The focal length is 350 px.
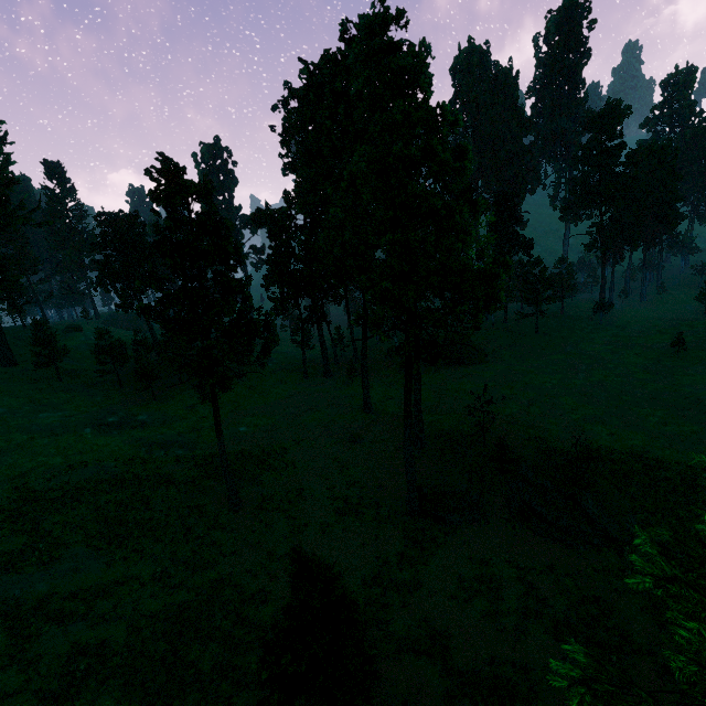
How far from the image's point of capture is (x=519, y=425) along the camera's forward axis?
37188 mm

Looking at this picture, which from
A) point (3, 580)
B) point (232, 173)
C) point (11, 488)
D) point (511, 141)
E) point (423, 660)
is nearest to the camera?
point (423, 660)

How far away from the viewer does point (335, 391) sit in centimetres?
5075

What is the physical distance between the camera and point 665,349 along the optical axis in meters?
52.5

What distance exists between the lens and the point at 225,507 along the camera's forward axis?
27641 millimetres

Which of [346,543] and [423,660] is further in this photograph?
[346,543]

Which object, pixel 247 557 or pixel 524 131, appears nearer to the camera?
pixel 247 557

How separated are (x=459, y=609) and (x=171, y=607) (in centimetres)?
1603

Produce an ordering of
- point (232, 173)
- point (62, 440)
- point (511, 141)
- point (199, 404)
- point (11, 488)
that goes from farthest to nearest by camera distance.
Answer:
point (232, 173) → point (511, 141) → point (199, 404) → point (62, 440) → point (11, 488)

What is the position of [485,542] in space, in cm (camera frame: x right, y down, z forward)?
(889, 1265, 2361)

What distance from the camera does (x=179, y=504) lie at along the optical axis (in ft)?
90.4

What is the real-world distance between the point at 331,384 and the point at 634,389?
38.7m

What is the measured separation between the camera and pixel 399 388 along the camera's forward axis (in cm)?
5250

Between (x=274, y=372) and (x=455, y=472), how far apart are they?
36.5 m

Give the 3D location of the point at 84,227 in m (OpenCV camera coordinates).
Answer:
(-59.16, -27.58, 77.75)

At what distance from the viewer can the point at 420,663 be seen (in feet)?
53.9

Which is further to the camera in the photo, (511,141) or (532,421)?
(511,141)

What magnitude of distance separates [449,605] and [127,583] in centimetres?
1866

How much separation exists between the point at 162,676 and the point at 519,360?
5610cm

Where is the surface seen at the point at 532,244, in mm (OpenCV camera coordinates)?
(31897, -19334, 62812)

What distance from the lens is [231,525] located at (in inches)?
1024

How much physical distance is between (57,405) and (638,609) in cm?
5515

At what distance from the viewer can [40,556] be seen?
69.4 ft
